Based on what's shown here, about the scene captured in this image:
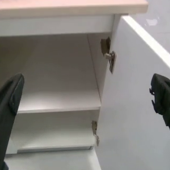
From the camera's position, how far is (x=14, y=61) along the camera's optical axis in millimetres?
743

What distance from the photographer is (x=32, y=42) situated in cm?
82.2

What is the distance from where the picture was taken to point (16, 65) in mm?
726

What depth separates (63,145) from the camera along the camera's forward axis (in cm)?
77.1

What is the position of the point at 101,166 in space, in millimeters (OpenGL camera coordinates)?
(66, -333, -719)

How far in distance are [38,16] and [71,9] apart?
6.2cm

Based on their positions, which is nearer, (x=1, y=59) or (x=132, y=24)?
(x=132, y=24)

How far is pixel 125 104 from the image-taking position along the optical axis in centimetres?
37.9

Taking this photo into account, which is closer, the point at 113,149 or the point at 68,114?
the point at 113,149

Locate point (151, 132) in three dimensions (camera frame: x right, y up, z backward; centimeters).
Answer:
(10.8, -7.8, -28.9)

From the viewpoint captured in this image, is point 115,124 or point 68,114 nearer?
point 115,124

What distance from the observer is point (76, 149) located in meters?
0.87

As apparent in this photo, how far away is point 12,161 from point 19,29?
0.72 meters

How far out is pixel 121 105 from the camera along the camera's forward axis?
0.41 m

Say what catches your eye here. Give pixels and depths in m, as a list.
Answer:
- bench (67, 2): 0.319 m
- open shelf (59, 101): 0.608 m

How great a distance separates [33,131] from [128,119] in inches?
22.20

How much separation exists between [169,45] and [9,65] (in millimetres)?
994

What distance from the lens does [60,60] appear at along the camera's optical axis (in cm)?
75.0
